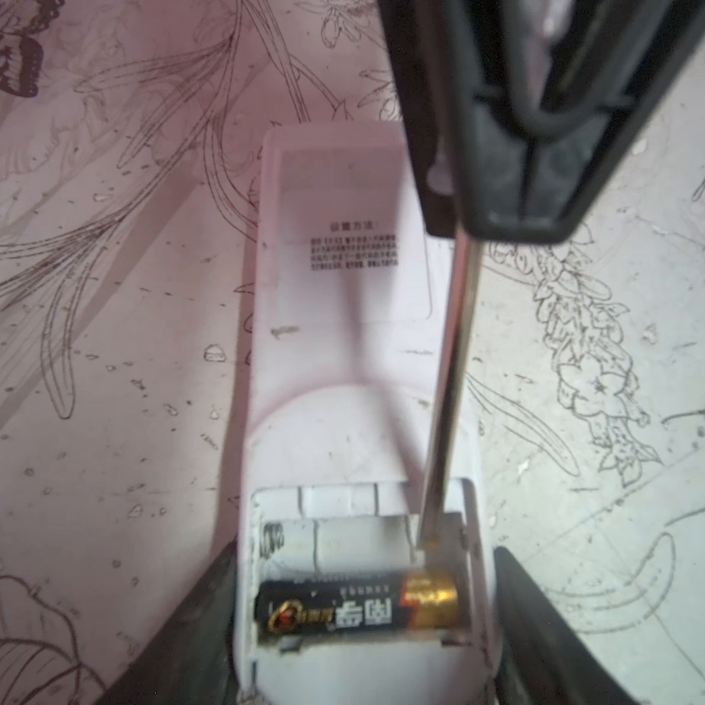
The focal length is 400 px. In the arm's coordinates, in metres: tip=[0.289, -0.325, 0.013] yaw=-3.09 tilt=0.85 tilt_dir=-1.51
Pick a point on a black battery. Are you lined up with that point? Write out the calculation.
Black battery: pixel (393, 600)
Going straight down, the gripper lands at: (362, 573)
Offset right in the image ≈ 0.007 m
Offset up in the image ≈ -0.004 m
Image right, in the arm's axes = (cos(yaw), sin(yaw)) = (cos(-3.09), sin(-3.09)) = (-0.999, -0.052)
Image up, in the arm's axes = (-sin(yaw), cos(yaw)) = (0.052, -0.999)
Move = offset right × image right + offset up × image up = 0.007 × (-0.999, -0.052) + (-0.004) × (0.052, -0.999) = (-0.007, 0.004) m
Target = tip + move = (0.289, -0.325) + (-0.007, 0.004) = (0.282, -0.321) m
Length of the move = √((-0.007)² + 0.004²) = 0.008 m
Lined up (within 0.02 m)? 0.008 < 0.02, so yes
